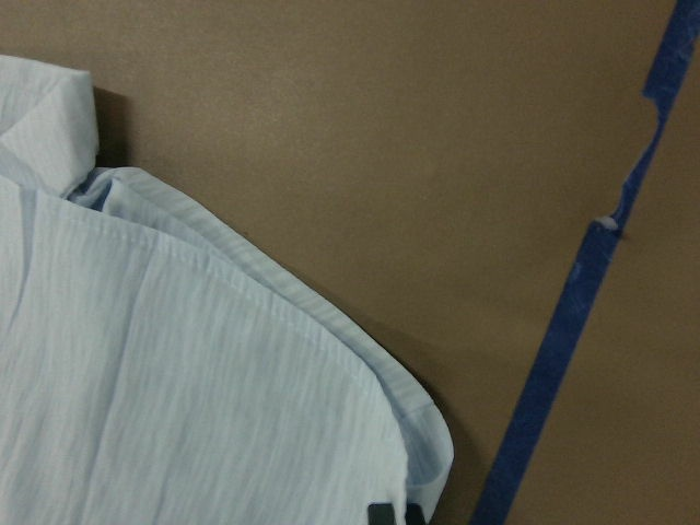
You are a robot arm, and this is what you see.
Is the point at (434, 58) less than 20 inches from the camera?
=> Yep.
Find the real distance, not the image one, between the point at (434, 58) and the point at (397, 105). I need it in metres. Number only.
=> 0.020
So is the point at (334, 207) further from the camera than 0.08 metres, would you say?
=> Yep.
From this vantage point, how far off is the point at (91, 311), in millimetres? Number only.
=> 201
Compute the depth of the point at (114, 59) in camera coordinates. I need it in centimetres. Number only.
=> 21.4
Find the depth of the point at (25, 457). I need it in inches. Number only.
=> 8.4
